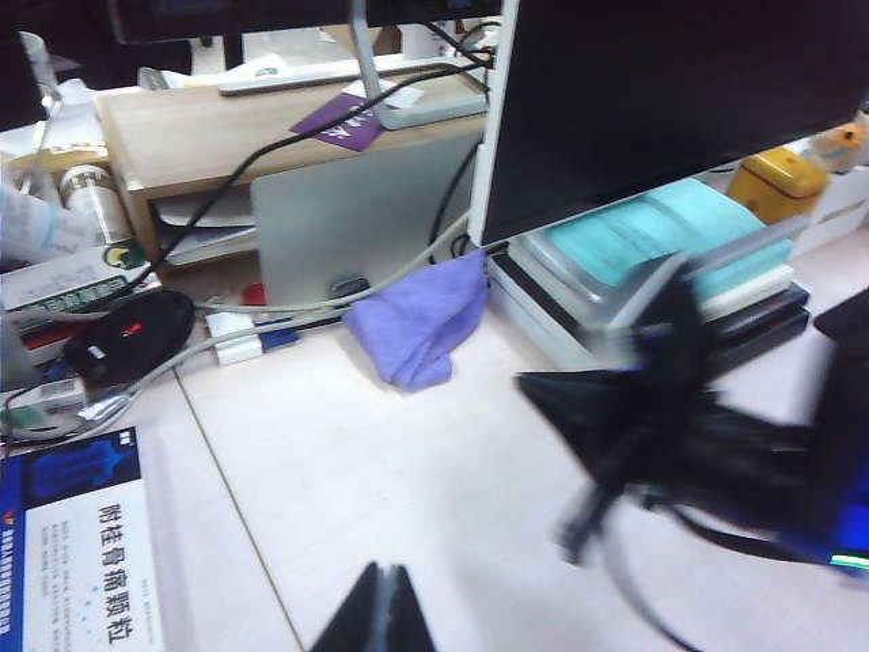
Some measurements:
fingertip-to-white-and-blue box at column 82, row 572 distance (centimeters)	40.6
